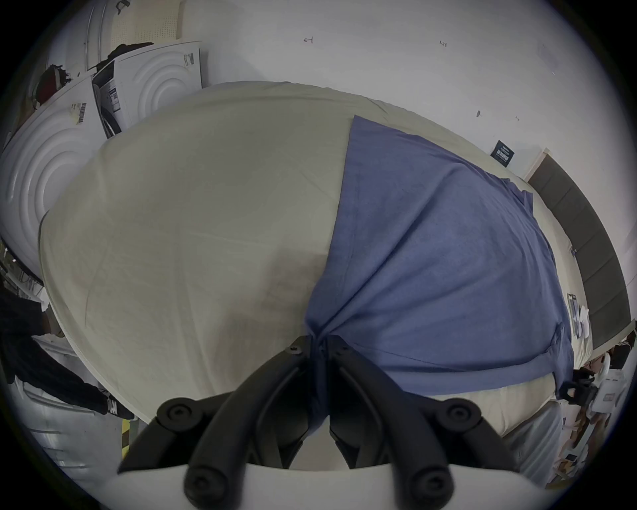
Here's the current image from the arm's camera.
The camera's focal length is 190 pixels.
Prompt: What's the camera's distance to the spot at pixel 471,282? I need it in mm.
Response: The spot at pixel 471,282 sits about 185 mm away.

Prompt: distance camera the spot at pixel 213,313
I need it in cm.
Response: It's 12.7 cm away.

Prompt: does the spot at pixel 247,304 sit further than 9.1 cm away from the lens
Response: Yes

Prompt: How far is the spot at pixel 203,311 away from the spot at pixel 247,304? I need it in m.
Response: About 0.038 m apart.

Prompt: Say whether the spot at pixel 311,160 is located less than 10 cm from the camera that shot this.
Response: No

